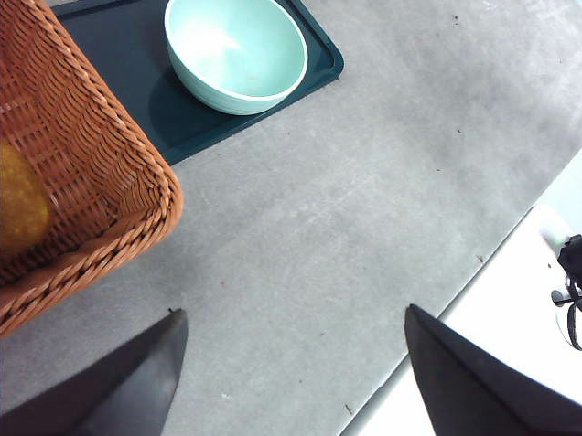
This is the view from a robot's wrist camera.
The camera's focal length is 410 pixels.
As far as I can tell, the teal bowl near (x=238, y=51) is 15.9 in from the camera.
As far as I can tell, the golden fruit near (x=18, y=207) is 9.6 in from the camera.
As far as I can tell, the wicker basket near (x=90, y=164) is 11.9 in from the camera.
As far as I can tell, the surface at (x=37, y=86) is 11.9 in from the camera.
